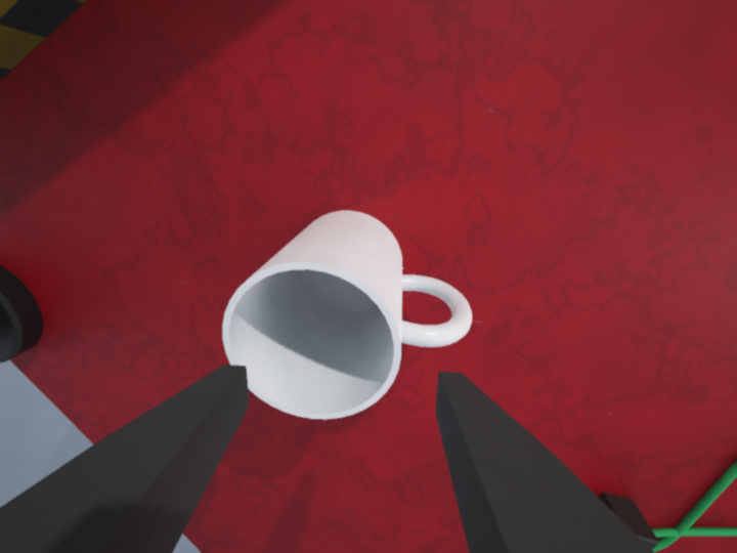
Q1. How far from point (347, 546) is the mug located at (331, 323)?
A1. About 27.6 cm

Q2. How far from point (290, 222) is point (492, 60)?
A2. About 15.5 cm

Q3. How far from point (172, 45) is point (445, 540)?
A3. About 46.1 cm

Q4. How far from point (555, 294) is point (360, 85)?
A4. About 18.6 cm

